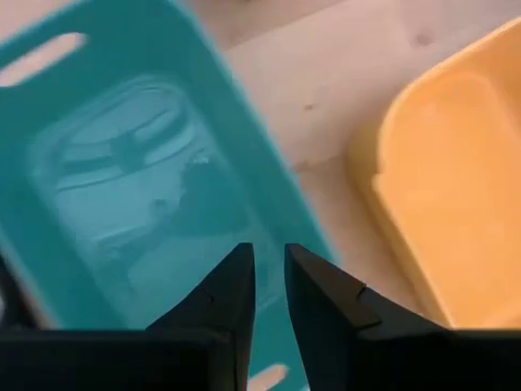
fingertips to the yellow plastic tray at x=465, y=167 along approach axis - 14.5 centimeters
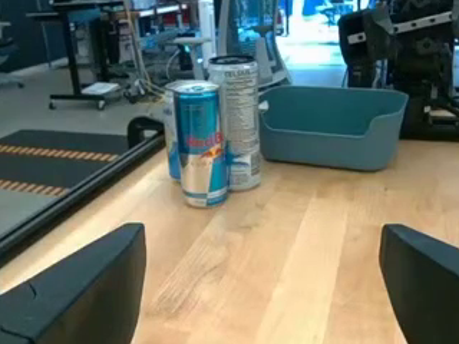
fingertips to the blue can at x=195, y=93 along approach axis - 42.3 centimeters
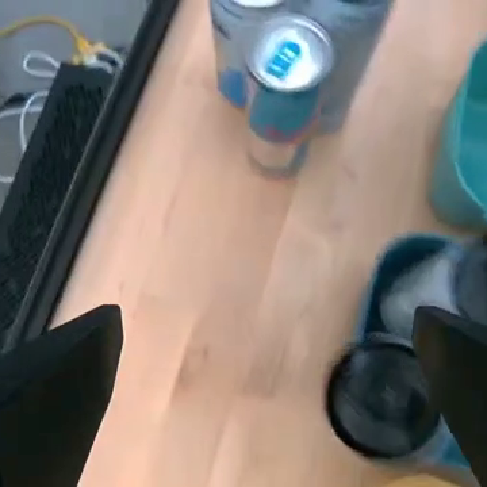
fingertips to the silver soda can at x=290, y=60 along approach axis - 18.2 centimeters
